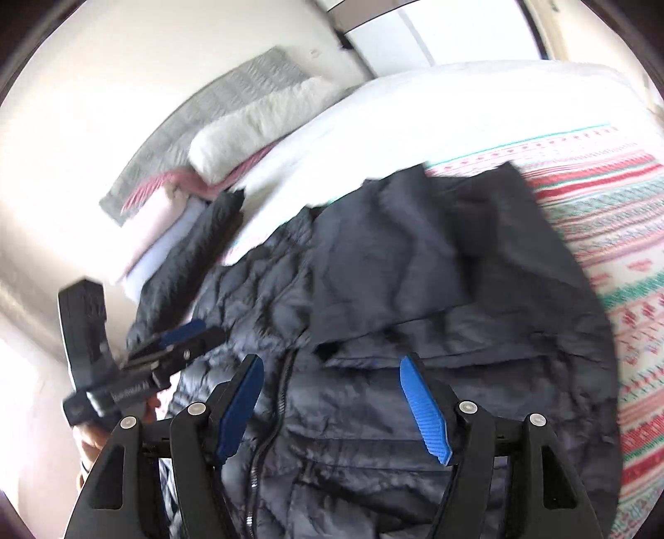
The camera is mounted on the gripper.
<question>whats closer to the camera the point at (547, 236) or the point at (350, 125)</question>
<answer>the point at (547, 236)</answer>
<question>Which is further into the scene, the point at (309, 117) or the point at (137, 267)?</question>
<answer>the point at (309, 117)</answer>
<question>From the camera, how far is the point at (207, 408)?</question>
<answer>~7.0 cm</answer>
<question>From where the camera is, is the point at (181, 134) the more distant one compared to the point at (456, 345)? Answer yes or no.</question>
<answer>yes</answer>
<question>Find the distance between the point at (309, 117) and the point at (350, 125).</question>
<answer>~62.7 cm</answer>
